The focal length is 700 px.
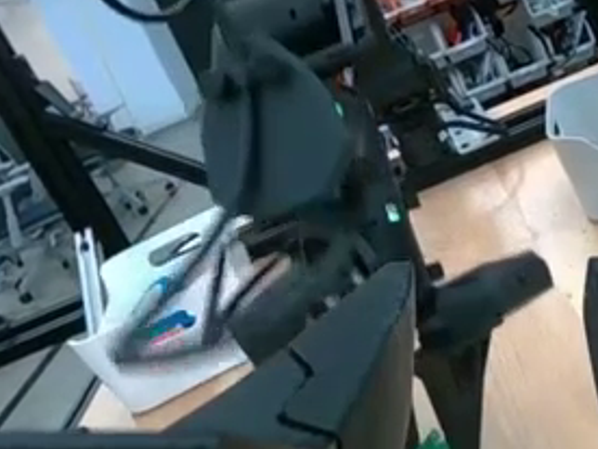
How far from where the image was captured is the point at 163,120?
5177 mm

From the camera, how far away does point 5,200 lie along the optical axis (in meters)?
4.027

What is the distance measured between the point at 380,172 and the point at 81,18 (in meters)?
5.074

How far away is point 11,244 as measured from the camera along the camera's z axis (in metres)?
3.985

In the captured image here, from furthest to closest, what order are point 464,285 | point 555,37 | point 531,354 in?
1. point 555,37
2. point 531,354
3. point 464,285

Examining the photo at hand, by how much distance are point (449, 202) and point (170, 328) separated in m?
0.291

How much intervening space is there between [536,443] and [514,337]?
100mm

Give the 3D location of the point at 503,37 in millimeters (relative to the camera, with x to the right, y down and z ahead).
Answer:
(686, -625, 2241)

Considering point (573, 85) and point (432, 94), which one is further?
point (432, 94)

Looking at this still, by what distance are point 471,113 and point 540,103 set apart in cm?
8.2

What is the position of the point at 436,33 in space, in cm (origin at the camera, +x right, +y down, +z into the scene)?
(46.3, -64.1, 228.3)

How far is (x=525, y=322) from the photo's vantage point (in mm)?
462

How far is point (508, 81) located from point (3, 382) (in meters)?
2.444

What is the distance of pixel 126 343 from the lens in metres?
0.583

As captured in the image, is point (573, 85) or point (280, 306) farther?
point (573, 85)

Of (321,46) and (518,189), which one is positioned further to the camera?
(518,189)

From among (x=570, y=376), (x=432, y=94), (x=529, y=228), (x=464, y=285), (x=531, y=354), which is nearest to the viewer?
(x=464, y=285)

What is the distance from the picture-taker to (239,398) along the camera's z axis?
0.067 m

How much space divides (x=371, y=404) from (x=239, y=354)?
541mm

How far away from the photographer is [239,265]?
0.646 meters

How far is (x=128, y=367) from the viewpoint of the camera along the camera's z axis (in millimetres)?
595

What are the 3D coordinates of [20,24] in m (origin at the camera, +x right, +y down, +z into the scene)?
(-1.812, -1.337, 4.970)

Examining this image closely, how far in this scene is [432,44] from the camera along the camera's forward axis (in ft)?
7.521
